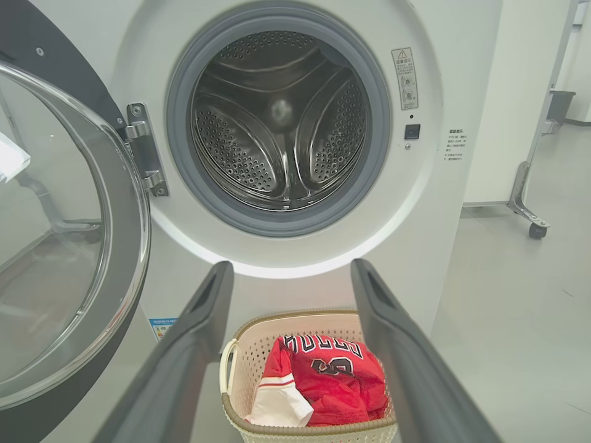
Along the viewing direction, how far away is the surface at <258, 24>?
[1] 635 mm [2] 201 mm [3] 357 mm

[3] 357 mm

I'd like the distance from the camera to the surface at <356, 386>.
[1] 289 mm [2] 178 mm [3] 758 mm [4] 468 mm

[4] 468 mm

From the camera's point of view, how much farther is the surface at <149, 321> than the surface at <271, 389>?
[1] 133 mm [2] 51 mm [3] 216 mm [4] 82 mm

[1] 133 mm

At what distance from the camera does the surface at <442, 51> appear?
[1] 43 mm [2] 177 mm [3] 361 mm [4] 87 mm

[3] 361 mm

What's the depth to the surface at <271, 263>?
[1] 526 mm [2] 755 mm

[1] 526 mm

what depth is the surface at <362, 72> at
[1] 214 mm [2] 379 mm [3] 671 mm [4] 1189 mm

[2] 379 mm

